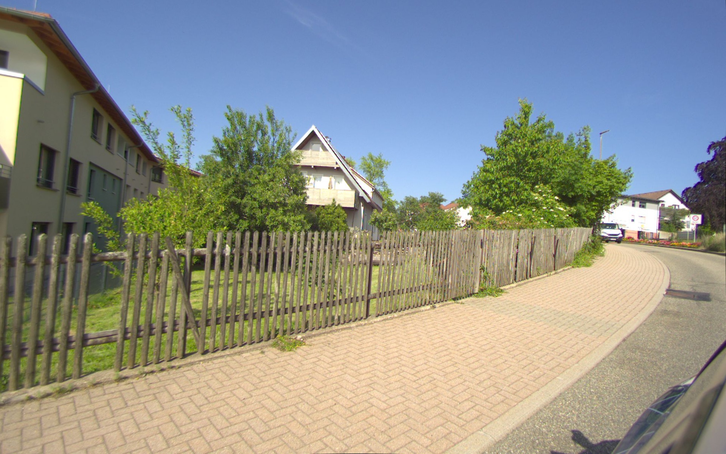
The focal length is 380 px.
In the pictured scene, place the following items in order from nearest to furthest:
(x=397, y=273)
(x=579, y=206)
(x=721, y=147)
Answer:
(x=397, y=273)
(x=579, y=206)
(x=721, y=147)

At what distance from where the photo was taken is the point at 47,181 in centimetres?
1571

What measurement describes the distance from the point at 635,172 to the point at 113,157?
29416mm

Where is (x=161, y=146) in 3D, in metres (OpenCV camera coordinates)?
(-3.10, -1.15, 5.92)

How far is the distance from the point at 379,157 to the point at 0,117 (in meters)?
61.4

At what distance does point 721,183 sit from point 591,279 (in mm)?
66361

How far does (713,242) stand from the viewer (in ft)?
77.9

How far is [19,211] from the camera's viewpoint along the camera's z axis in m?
12.9

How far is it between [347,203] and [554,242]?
22194 mm

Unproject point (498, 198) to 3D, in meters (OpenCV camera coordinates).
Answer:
(5.79, -0.98, 15.46)

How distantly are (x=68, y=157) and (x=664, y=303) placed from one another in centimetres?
2164

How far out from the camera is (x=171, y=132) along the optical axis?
639 centimetres

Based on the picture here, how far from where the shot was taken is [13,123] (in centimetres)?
1227

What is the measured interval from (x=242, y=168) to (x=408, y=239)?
1471 centimetres

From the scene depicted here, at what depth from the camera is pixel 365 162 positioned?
6923 cm

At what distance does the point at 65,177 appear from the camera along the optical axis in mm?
16457

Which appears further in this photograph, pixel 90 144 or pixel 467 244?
pixel 90 144

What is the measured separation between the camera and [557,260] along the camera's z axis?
10.8 meters

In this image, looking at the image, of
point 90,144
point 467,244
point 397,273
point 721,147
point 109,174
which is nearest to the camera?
point 397,273

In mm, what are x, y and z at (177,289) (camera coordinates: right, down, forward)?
(-4734, 1687, 9865)

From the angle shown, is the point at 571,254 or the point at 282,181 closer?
the point at 571,254

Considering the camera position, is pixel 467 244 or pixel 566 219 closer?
pixel 467 244

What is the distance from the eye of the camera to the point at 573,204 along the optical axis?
50.1 ft
